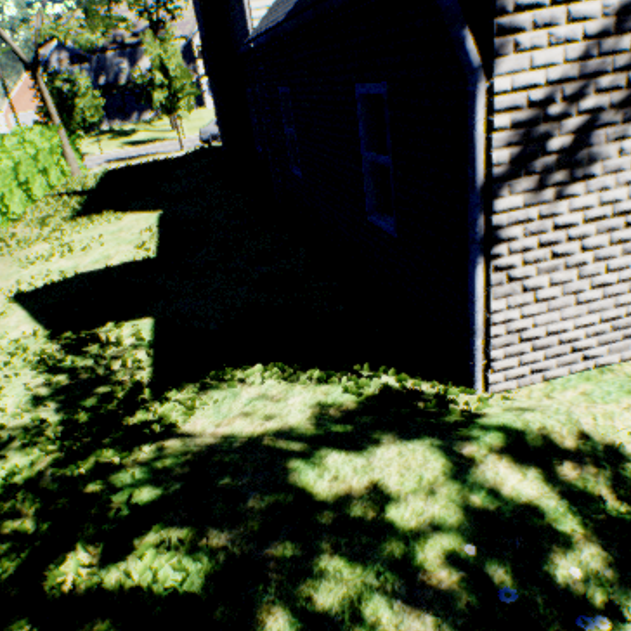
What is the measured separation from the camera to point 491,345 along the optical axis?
15.9ft

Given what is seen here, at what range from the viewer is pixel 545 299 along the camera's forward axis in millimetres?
4798

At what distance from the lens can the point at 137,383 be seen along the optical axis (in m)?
6.32

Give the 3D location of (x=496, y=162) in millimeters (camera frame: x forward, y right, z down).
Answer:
(4267, 1313, -1084)

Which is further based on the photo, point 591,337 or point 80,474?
point 591,337

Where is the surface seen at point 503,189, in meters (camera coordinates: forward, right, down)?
(4.36, 1.40, -0.91)

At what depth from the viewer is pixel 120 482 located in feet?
14.6

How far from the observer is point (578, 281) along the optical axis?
4.82 metres

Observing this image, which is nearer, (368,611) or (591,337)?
(368,611)

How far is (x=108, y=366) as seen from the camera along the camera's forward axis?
693 centimetres

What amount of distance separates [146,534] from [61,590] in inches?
24.1

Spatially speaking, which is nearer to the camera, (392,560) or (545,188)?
(392,560)

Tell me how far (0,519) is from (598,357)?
17.7ft

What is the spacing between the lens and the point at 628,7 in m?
4.12

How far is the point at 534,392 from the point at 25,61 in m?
31.1

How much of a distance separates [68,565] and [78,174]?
3003 cm

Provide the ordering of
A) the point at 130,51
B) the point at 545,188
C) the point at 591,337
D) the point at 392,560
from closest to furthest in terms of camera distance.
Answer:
the point at 392,560
the point at 545,188
the point at 591,337
the point at 130,51

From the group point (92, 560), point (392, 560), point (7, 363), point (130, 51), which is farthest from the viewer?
point (130, 51)

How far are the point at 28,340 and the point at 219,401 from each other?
4.43m

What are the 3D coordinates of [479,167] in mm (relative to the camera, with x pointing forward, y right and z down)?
(4298, 1198, -1056)

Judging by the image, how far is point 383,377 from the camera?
17.5 feet

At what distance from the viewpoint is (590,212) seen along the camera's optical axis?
461 centimetres

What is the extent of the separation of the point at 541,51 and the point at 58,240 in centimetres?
1348
